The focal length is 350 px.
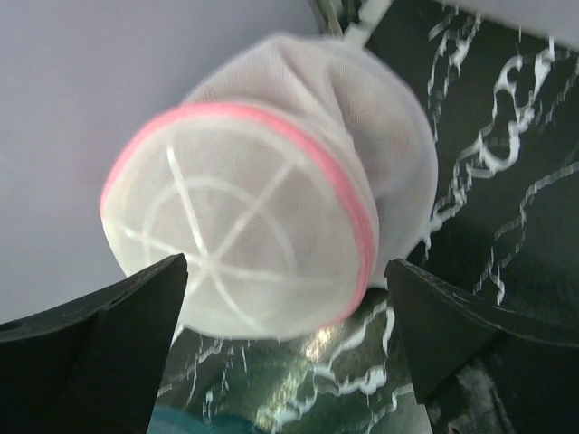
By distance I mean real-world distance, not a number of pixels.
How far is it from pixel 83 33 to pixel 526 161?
10.12 inches

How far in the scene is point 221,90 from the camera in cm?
17.8

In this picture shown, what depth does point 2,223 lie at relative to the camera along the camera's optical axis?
7.62 inches

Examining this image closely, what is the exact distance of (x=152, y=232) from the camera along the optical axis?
0.642 feet

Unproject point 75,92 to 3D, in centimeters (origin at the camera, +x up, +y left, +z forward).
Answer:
(6.7, 11.3, 18.3)

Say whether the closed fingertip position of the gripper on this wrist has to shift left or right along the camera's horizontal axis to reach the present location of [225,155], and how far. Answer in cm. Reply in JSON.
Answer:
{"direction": "left", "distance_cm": 2.9}

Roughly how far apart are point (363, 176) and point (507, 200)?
0.11 metres

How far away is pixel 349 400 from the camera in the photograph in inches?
9.36

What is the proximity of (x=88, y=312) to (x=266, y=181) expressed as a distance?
0.10m

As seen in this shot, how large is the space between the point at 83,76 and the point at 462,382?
0.693ft

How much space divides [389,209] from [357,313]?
9.8 cm

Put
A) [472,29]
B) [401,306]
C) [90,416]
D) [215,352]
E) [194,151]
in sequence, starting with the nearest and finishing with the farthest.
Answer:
[90,416] < [401,306] < [194,151] < [472,29] < [215,352]

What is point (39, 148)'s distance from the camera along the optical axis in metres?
0.19

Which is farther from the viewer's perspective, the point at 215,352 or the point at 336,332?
the point at 215,352

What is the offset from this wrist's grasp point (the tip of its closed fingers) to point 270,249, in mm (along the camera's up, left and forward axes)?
(5, 8, 25)

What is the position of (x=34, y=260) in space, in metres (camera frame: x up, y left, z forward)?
(-0.026, 0.164, 0.223)

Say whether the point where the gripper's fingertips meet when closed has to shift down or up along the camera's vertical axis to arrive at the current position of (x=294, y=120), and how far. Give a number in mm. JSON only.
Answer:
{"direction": "up", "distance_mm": 65}

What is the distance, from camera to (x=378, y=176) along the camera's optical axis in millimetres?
171

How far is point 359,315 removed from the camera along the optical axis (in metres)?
0.24

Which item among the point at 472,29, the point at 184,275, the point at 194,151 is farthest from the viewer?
the point at 472,29

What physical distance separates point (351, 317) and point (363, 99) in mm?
146

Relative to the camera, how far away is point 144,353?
10.7 centimetres

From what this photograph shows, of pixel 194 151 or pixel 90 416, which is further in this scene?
pixel 194 151

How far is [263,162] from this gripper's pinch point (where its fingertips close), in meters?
0.05

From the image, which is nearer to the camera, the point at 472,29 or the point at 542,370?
the point at 542,370

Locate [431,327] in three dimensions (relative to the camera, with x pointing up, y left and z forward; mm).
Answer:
(-29, -38, 96)

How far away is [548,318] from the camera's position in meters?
0.20
